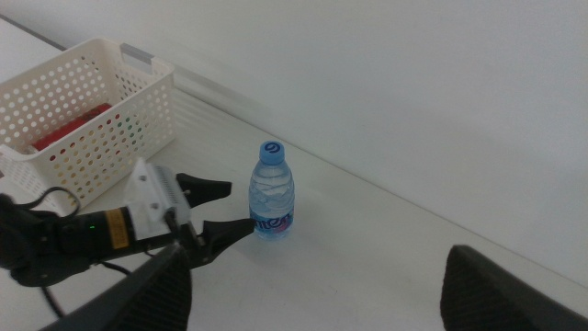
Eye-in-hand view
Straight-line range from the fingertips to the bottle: 42.7 cm.
